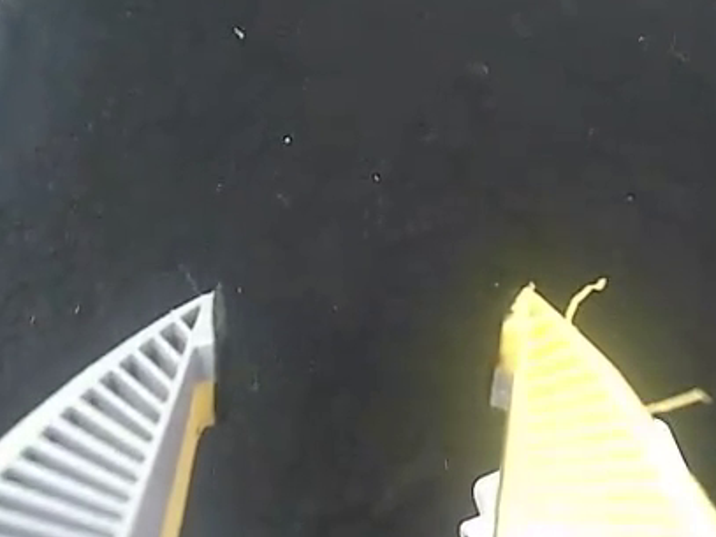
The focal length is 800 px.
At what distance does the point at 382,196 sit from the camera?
0.772 ft

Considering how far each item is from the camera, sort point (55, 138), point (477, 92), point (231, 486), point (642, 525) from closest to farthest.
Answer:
point (642, 525) < point (231, 486) < point (55, 138) < point (477, 92)

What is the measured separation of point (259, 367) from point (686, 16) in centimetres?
21.0

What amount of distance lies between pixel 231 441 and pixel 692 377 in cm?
13.1

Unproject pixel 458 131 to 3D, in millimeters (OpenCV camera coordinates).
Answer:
(32, -43, 252)

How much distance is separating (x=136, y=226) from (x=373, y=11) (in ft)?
0.37

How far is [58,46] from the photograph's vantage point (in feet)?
0.75

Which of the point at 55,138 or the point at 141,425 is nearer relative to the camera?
the point at 141,425

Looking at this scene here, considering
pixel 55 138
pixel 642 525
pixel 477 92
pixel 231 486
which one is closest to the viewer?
pixel 642 525

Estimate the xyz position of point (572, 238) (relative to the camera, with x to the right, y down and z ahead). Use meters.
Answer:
(0.064, -0.009, 0.245)

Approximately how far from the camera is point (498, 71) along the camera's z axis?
0.27 m

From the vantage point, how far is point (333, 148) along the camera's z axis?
23.8 cm

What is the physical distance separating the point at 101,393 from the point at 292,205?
13.0 cm

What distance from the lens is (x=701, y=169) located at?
269 millimetres

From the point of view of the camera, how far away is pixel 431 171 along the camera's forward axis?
0.24 meters

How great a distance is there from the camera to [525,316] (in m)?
0.12

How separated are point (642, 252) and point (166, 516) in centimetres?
19.0

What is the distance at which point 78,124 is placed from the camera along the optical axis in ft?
0.72

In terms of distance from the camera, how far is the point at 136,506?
88 millimetres

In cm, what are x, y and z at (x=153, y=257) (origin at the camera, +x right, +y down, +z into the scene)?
(-5.4, -0.3, 21.0)

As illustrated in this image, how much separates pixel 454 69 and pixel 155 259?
11.9 centimetres

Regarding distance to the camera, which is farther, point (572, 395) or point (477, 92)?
point (477, 92)

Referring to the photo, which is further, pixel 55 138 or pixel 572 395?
pixel 55 138
